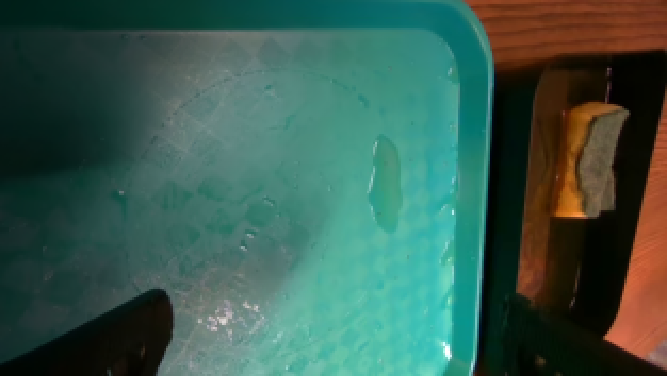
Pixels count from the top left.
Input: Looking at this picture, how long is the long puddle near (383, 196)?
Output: 60 millimeters
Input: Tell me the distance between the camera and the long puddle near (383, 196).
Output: 206 millimeters
